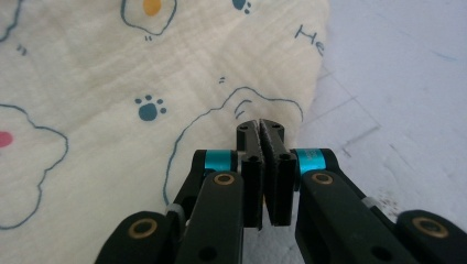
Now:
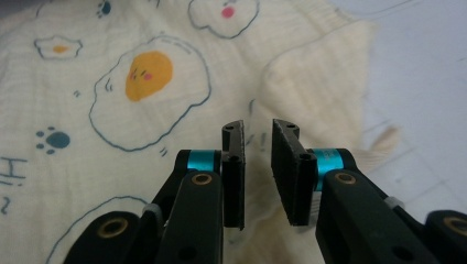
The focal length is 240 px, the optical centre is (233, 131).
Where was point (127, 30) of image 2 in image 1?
out of view
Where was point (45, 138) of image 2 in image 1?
out of view
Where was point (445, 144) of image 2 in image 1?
[358, 68]
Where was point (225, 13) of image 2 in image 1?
out of view
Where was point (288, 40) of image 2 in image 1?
out of view
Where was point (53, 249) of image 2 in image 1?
out of view
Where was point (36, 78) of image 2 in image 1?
out of view
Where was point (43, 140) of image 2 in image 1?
out of view
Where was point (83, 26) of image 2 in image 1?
out of view
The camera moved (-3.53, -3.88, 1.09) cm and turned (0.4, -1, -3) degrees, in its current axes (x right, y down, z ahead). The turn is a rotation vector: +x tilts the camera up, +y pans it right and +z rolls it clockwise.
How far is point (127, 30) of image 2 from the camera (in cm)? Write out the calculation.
Same point in image 1: out of view, so can't triangulate
Estimated depth ≈ 18.1 cm
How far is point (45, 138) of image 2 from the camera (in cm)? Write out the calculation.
Same point in image 1: out of view, so can't triangulate
Estimated depth ≈ 14.1 cm
